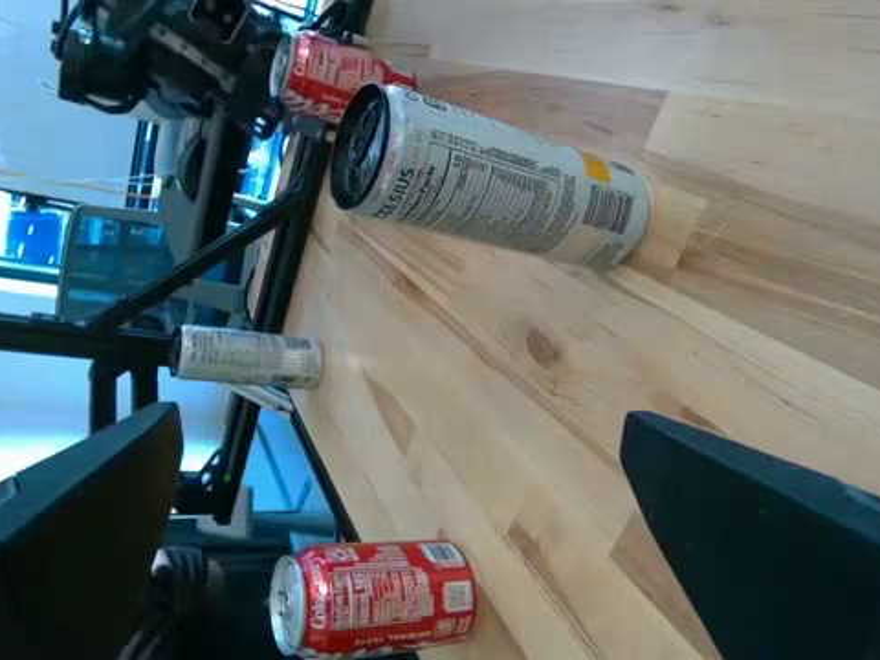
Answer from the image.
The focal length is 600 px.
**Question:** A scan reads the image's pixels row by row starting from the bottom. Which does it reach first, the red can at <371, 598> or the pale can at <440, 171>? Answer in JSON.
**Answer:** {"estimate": "the red can"}

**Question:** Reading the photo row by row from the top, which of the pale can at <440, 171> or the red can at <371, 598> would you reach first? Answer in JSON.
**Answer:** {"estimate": "the pale can"}

